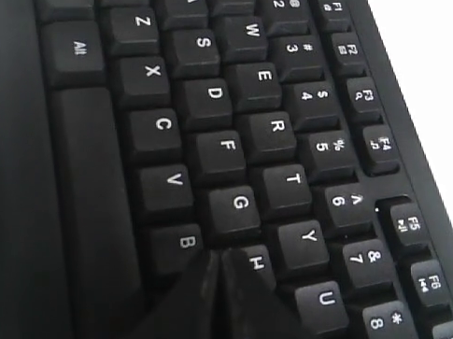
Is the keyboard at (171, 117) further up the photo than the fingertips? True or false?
True.
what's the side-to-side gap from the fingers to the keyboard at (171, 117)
Approximately 0.014 metres left.
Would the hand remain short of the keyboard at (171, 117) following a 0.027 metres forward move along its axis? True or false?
true
